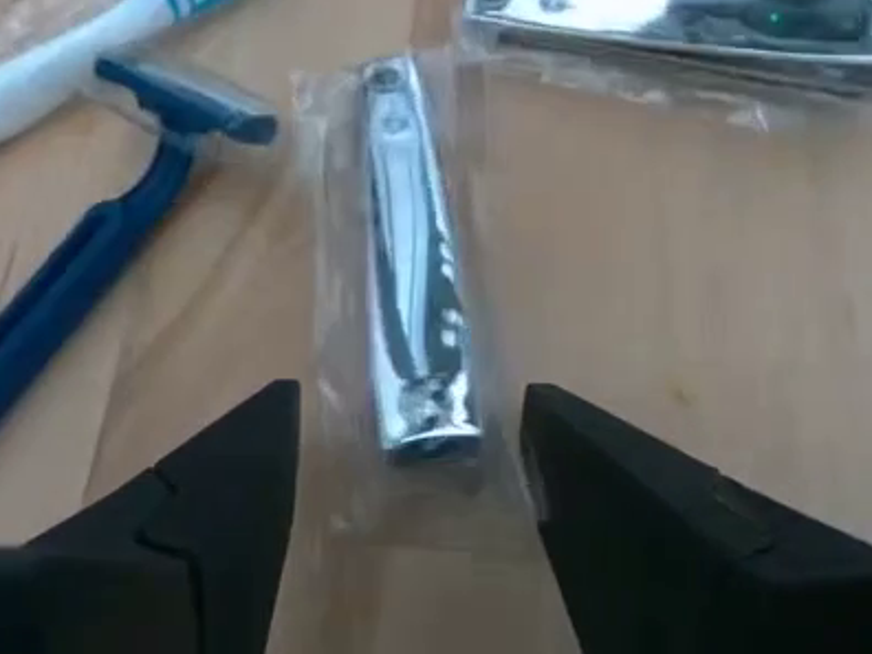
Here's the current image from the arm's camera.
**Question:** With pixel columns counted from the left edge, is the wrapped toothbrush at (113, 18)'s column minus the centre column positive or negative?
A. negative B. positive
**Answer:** A

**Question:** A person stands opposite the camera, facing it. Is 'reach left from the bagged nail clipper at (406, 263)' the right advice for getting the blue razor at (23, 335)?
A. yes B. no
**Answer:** B

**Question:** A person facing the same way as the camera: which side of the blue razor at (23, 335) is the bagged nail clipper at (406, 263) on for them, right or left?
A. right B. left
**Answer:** A

